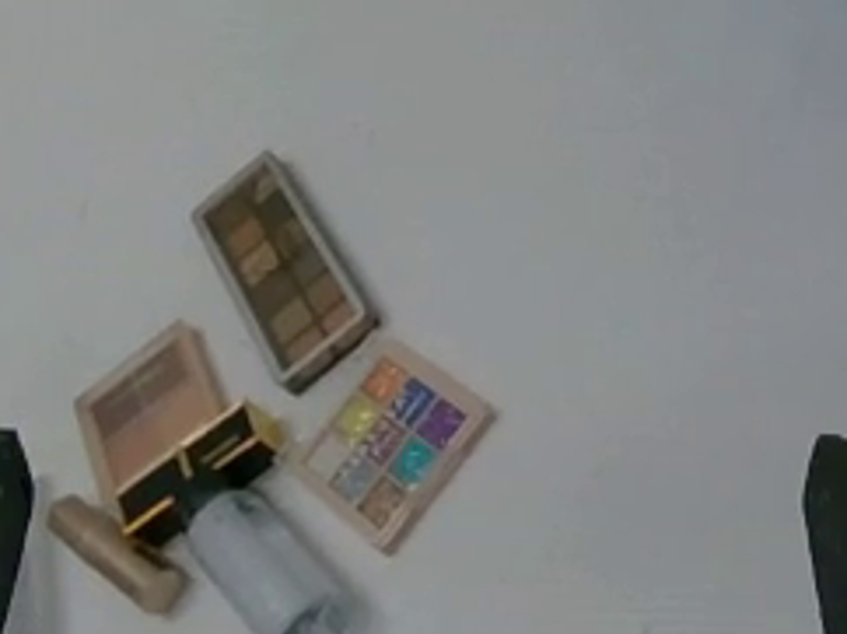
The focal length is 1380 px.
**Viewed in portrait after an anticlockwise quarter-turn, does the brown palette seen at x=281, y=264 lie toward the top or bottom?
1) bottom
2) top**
1

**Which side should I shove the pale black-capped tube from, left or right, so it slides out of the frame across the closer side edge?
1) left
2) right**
2

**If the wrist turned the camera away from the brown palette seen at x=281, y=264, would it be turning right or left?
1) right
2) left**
1

